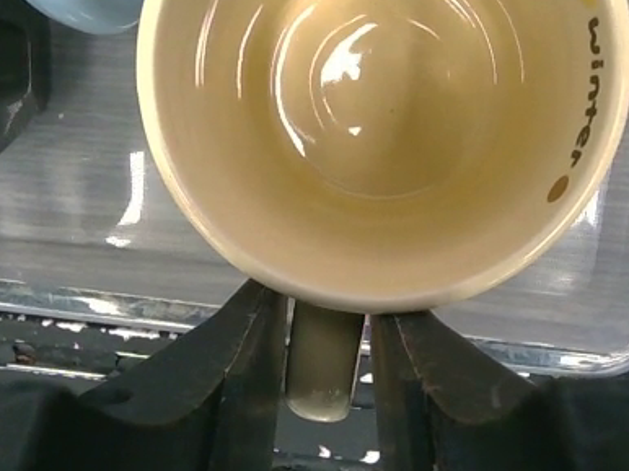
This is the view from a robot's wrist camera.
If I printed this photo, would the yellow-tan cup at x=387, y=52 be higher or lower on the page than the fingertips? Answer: higher
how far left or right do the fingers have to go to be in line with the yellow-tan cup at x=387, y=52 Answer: right by 13 mm
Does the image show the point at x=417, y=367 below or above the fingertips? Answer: below
